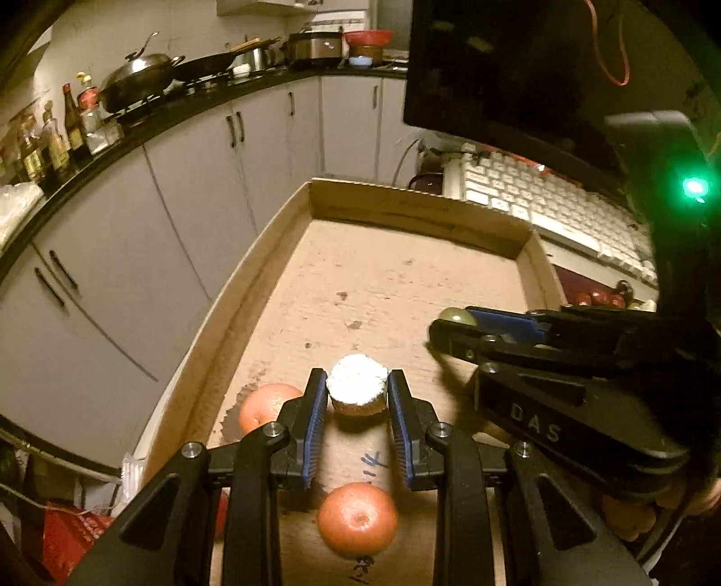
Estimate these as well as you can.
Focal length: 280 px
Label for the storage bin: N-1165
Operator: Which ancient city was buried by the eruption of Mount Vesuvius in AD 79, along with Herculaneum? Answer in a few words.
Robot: Pompeii
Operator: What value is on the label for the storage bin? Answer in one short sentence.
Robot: The storage bin's label is N-1165.
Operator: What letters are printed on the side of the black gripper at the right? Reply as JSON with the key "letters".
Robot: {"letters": "DAS"}
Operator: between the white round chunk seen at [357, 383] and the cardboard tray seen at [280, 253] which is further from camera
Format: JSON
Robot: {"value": "cardboard tray"}
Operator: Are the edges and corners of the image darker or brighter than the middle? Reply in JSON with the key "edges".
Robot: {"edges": "darker"}
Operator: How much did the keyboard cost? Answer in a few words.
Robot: The photo can't show that.
